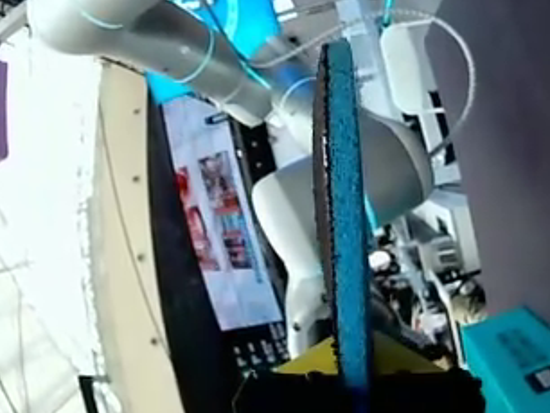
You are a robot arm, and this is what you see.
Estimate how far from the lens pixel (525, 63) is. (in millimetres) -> 390 millimetres
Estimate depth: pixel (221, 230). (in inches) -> 279.2 inches
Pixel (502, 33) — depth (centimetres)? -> 42.9 centimetres
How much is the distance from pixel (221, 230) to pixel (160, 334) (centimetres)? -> 225.3 centimetres
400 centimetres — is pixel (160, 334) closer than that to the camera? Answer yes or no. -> No
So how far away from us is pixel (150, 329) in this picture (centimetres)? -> 591.3 centimetres
